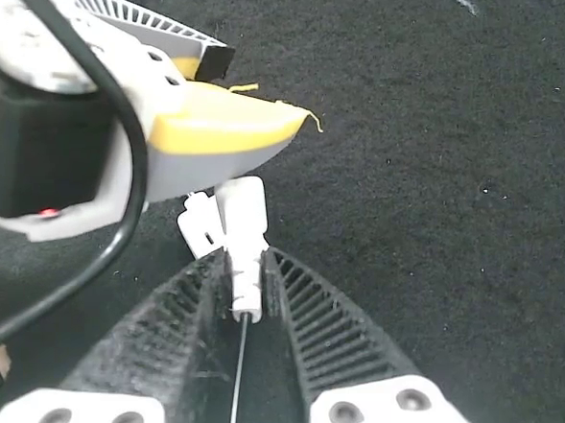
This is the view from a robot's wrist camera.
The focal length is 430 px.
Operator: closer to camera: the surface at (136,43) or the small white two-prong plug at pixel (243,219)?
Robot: The surface at (136,43)
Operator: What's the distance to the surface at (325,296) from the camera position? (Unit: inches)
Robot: 4.2 in
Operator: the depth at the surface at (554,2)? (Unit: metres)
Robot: 0.288 m
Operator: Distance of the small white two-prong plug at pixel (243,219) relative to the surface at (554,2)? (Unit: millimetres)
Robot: 287 mm
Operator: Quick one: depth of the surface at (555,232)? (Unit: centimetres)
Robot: 23.4 cm
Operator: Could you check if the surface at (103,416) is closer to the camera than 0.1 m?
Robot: Yes
